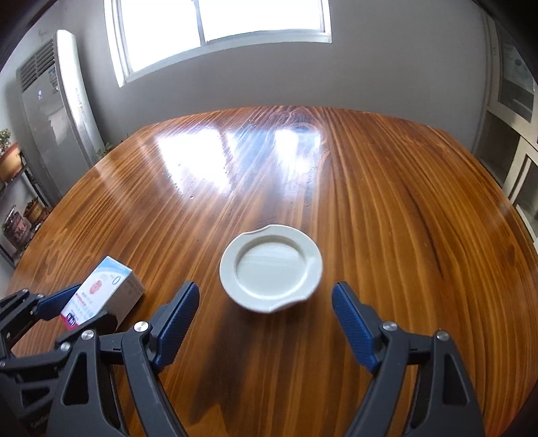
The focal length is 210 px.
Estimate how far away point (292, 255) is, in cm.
12.9
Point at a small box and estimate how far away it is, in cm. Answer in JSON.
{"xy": [113, 287], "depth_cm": 11.5}
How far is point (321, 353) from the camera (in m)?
0.10
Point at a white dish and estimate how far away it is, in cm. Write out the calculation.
Pixel: (271, 267)
Opposite edges: (222, 283), (320, 252)
Span in the image = sqrt((320 - 222)^2 + (283 - 252)^2) = 103 px
Actual span ≈ 6.2 cm
Distance = focal length * actual span / span in the image = 210 * 6.2 / 103 = 12.6 cm
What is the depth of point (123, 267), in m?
0.13
